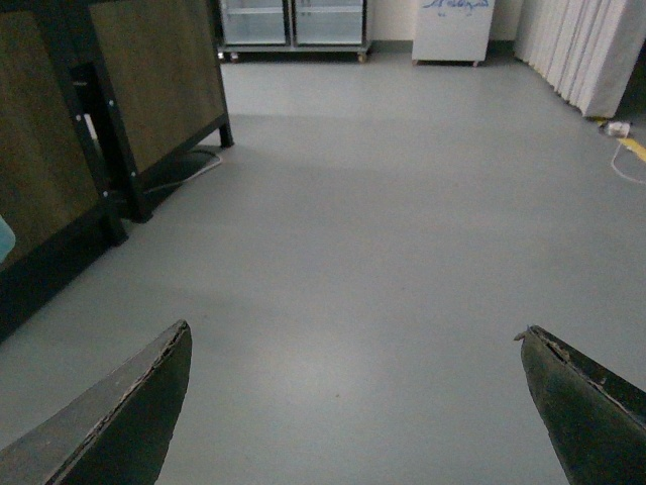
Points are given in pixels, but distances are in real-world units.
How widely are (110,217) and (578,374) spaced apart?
1.19m

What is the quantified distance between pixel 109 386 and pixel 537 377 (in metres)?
0.09

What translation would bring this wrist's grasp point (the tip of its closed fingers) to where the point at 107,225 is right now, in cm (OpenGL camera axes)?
(-59.8, 8.1, -99.2)

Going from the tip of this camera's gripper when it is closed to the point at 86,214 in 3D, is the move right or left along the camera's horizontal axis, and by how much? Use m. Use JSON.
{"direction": "left", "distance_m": 0.601}

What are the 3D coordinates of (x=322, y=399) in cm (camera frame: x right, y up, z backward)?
(-0.1, -26.0, -68.6)

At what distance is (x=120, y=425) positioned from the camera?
2.76 inches

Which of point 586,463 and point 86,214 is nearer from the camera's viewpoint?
point 586,463

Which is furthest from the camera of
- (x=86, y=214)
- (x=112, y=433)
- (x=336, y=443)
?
(x=86, y=214)

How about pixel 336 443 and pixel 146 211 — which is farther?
pixel 146 211

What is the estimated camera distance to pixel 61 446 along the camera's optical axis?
0.06 metres

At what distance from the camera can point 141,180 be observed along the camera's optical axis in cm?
118.6

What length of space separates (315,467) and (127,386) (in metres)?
0.60

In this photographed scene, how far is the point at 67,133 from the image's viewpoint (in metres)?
0.92

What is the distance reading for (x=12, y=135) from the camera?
2.646 feet

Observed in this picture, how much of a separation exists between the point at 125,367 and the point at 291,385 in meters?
0.67

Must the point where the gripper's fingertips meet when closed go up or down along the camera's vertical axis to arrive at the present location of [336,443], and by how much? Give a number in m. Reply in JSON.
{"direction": "down", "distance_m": 0.283}

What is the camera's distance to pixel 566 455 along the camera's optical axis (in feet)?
0.27

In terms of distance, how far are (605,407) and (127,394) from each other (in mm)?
87

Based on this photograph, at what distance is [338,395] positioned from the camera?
27.17 inches

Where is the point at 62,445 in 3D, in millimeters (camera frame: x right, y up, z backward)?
(-40, -31, -62)

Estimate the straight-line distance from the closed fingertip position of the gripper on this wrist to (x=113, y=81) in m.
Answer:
1.18

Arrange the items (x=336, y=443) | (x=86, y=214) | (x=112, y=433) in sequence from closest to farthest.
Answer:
(x=112, y=433) → (x=336, y=443) → (x=86, y=214)

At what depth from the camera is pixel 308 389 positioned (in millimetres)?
702

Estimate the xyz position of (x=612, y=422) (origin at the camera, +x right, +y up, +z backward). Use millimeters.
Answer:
(52, -32, -72)

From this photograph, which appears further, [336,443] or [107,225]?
[107,225]

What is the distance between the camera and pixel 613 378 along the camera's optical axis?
3.07 inches

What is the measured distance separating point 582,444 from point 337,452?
59.7 cm
